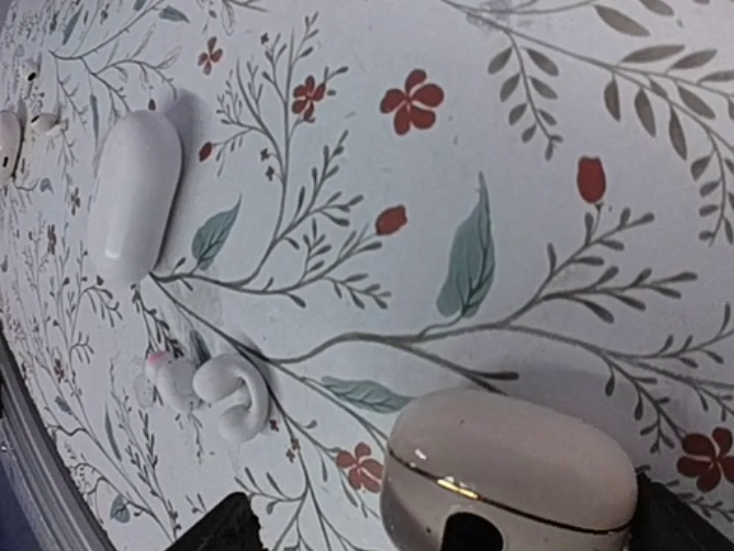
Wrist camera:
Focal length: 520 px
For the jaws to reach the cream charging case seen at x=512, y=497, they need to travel 0.5 inches to the right, 0.5 inches up and 0.2 inches back.
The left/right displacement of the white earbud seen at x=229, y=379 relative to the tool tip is 2.5 inches to the left.
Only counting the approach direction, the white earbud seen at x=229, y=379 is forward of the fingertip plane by 2.1 inches.
